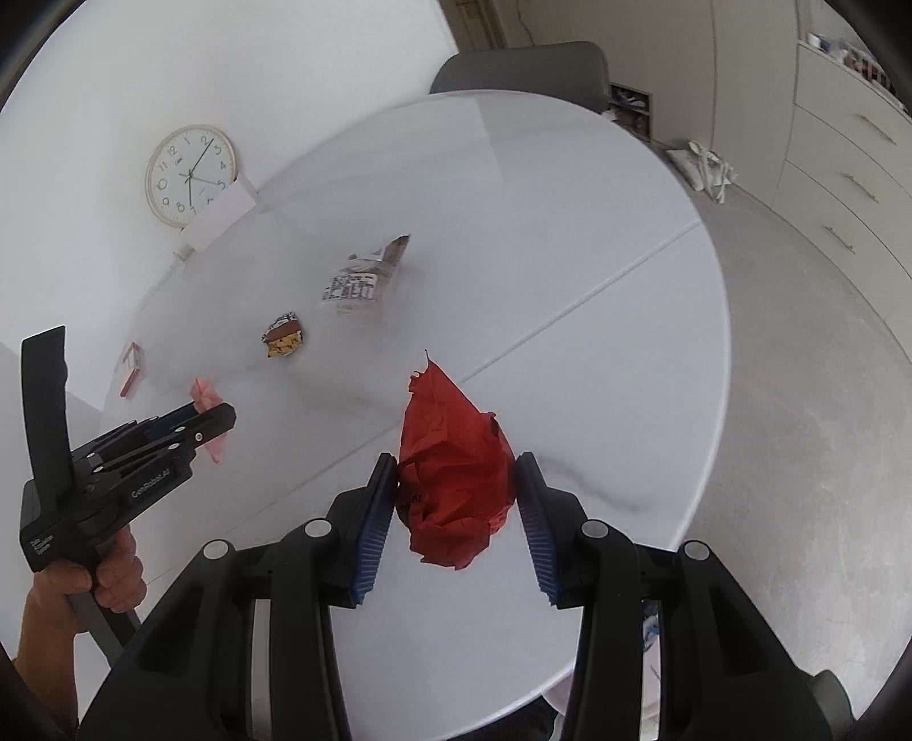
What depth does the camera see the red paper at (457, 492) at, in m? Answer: 0.108
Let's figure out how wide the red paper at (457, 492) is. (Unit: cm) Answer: 3.8
